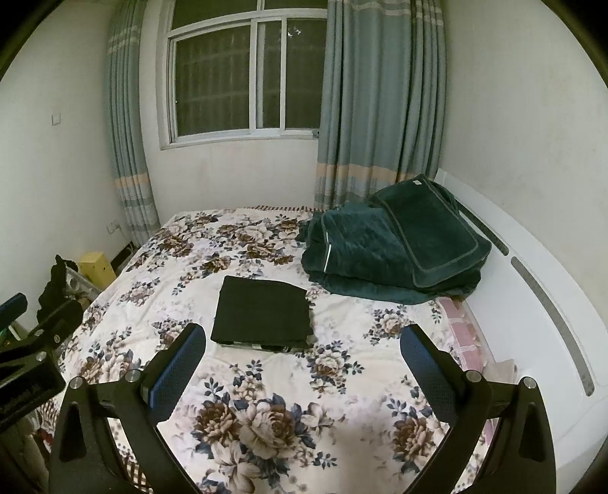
hey which is further back, pixel (366,244) or pixel (391,418)

pixel (366,244)

In the actual world, pixel (405,97) is how far from pixel (380,292)? Round it.

50 inches

Need to know if pixel (405,97) is further from the camera than pixel (361,400).

yes

what depth is pixel (380,292) at
Round it.

37 inches

What distance separates pixel (459,182) from the camera? Round it.

45 inches

the camera and pixel (432,203) more than 29 inches apart?

yes

